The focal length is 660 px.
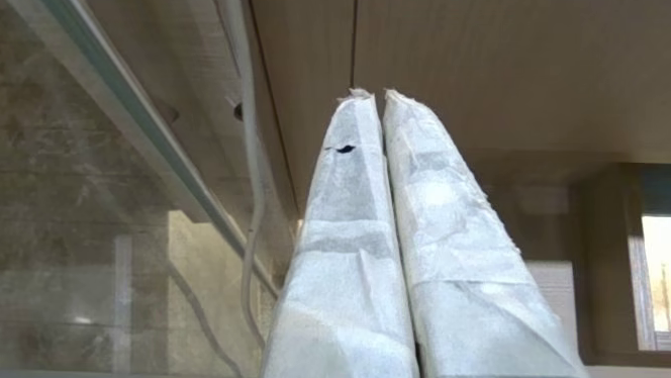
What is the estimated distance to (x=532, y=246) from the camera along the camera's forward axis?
78.2 cm

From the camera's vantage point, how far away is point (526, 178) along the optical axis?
0.760 m

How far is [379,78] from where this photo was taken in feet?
1.383

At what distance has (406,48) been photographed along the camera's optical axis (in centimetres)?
38.1

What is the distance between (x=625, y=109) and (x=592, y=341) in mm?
382

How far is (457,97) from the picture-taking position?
0.454m

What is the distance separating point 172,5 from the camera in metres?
0.266

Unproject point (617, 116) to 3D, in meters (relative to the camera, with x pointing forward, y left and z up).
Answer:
(0.477, -0.202, 0.052)

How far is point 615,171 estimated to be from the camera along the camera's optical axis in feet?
2.287

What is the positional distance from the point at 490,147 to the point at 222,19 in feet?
1.105

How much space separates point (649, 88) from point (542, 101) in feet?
0.221

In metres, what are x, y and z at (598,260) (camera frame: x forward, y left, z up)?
(0.740, -0.288, -0.079)

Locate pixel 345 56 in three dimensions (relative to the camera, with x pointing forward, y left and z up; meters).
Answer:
(0.395, -0.003, 0.081)

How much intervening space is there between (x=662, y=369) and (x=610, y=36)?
533 millimetres

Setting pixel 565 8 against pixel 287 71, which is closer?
pixel 565 8

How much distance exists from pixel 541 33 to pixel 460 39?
1.74 inches

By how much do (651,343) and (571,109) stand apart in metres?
0.306

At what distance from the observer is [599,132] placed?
517 millimetres

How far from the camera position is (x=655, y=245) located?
833 millimetres
